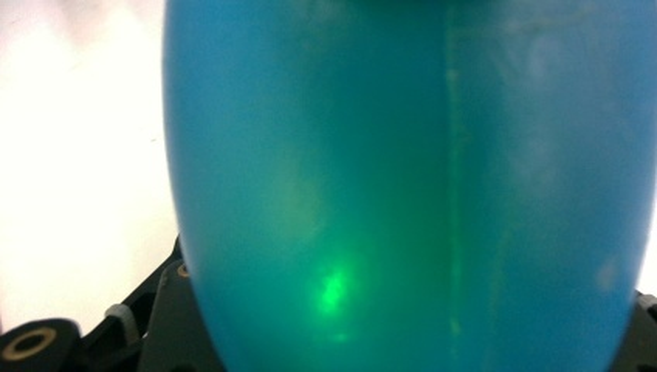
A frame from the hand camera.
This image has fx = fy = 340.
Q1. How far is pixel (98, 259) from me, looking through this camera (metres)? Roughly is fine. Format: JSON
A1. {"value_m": 0.21}

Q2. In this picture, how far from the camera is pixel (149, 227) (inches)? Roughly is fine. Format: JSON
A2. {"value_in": 8}

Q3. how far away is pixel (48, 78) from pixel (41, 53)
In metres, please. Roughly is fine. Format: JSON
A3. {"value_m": 0.03}

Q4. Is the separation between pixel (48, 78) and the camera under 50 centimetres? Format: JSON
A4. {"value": true}

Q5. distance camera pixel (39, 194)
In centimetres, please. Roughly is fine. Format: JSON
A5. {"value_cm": 22}

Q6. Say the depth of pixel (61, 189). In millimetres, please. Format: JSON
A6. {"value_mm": 225}

